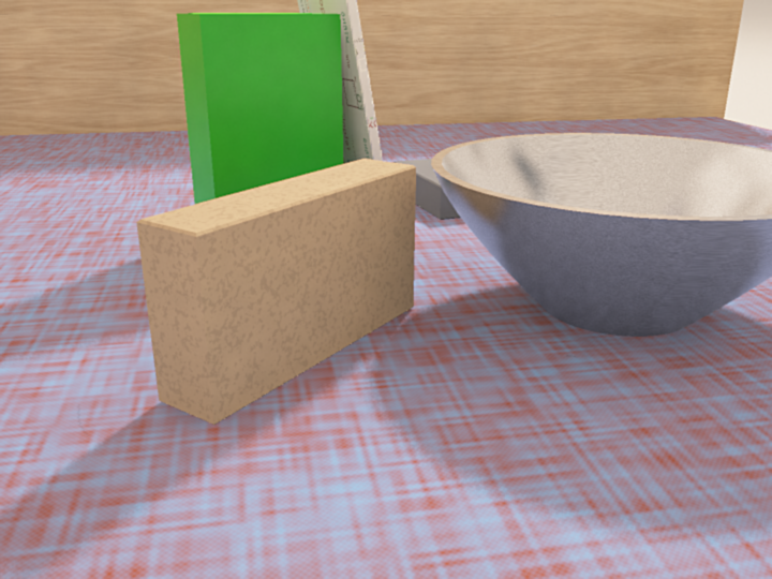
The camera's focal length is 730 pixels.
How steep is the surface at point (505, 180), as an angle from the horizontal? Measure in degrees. 53
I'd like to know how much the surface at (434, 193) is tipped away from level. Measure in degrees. 90
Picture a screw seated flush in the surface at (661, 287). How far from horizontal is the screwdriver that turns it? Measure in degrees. 40
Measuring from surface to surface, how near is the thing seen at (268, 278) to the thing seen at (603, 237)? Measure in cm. 0.6
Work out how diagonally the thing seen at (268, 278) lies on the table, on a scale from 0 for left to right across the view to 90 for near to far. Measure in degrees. 56
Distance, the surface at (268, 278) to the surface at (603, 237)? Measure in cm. 10.2
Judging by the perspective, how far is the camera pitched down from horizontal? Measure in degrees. 21
